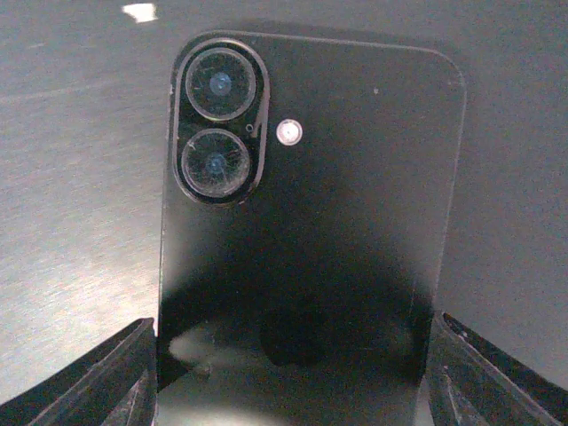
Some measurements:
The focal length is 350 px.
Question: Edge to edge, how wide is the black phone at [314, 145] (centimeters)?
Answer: Maybe 7.0 cm.

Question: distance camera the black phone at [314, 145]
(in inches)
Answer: About 3.3 in from the camera.

